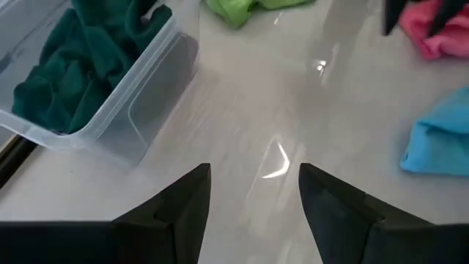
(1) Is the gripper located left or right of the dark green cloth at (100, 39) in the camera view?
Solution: Right
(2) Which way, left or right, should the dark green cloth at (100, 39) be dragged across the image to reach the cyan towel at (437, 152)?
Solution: Right
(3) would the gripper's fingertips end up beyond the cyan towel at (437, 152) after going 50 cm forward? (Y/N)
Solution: Y
